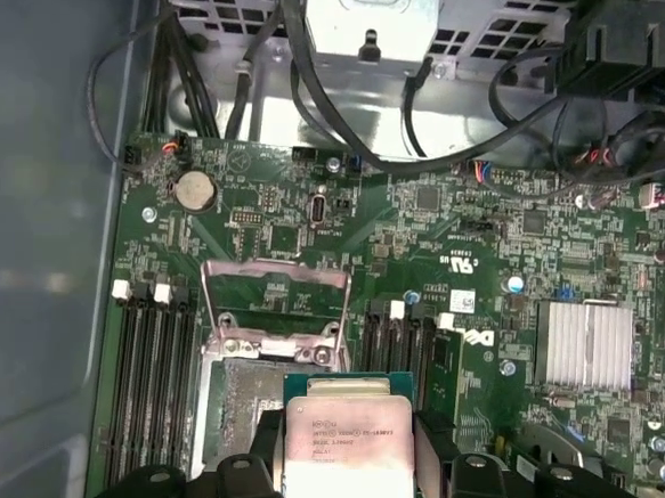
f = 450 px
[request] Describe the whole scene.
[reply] The view looks down into a metal computer case with a green circuit board, memory slots, a silver finned heatsink and dark cables. At the bottom of the view, black gripper fingers are on either side of a processor near an open socket.
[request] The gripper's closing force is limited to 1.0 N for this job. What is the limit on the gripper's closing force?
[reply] The closing force is limited to 1.0 N.
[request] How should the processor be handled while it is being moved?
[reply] Hold it gently by its edges, keep it level and avoid touching the contacts underneath.
[request] Please compute the straight-line distance between the point at (277, 271) and the point at (465, 78). (Unit: cm)
[reply] 16 centimetres.
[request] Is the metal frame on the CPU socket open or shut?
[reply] The metal frame is open, lifted away from the socket.
[request] Please tell me the depth of the point at (195, 353) as seen from the camera. (Unit: cm)
[reply] 23 centimetres.
